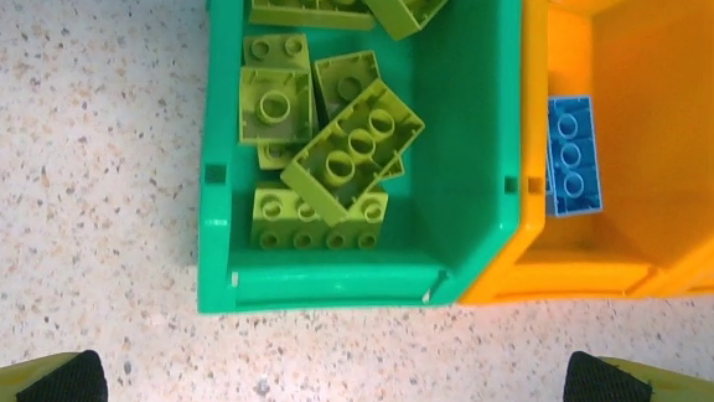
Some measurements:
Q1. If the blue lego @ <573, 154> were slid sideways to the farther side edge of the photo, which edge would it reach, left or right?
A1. left

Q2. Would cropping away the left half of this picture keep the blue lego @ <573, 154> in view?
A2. yes

